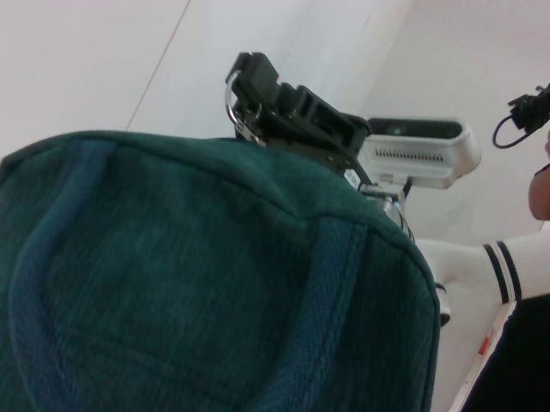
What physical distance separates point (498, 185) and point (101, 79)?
1.234 m

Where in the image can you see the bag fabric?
(189, 283)

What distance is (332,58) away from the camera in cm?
118.6

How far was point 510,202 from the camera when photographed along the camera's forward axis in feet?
4.924

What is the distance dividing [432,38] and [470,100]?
218 mm

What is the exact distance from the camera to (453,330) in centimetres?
150.3

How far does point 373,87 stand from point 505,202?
0.504 meters

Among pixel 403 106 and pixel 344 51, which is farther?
pixel 403 106

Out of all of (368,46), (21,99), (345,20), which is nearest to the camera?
(21,99)

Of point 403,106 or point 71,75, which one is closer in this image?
point 71,75

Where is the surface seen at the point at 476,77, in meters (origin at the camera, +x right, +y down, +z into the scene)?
(0.602, -0.383, 1.539)

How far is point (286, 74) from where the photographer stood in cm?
102.0

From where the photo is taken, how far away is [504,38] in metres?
1.535

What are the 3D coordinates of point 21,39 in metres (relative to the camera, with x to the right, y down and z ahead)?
(-0.236, -0.161, 0.502)

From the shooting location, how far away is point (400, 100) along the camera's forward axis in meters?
1.556

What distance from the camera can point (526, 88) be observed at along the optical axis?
1519 mm

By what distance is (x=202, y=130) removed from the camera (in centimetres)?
85.1

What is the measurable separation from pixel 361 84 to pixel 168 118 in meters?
0.843
